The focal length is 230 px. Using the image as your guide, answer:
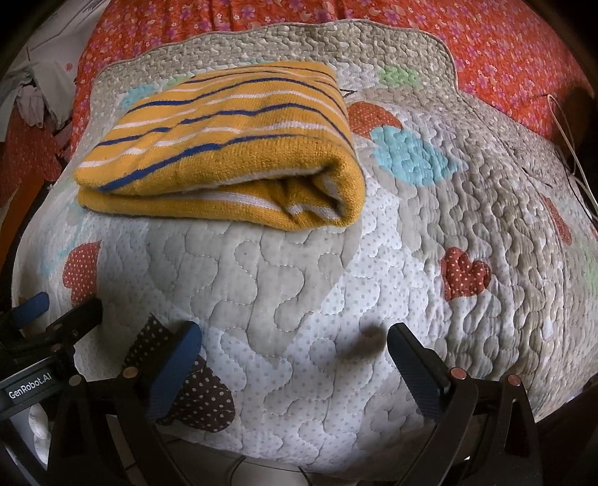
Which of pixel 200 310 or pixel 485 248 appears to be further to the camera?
pixel 485 248

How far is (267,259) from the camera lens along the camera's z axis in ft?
0.386

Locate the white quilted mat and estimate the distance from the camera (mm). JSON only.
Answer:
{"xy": [411, 242], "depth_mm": 145}

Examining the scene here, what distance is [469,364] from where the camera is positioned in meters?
0.110

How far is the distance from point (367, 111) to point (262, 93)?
0.162m

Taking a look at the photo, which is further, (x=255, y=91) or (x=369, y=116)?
(x=369, y=116)

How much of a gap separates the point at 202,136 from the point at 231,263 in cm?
6.6

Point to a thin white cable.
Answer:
(569, 131)

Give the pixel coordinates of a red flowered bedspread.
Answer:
(504, 45)

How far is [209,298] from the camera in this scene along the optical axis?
10.8 centimetres

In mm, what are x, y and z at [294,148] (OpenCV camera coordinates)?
(0, -39, 78)

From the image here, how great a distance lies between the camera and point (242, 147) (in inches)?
3.15

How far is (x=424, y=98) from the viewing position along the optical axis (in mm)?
263

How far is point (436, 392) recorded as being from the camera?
57 millimetres

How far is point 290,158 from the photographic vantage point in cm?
7.9

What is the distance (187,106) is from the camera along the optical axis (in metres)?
0.124

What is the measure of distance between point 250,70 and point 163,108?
83 millimetres

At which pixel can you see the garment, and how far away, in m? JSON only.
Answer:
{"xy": [232, 149], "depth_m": 0.081}

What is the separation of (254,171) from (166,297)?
0.079 m

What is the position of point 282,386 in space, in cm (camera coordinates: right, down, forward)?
(-0.6, 6.5, 10.0)

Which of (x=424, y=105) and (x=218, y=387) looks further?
(x=424, y=105)
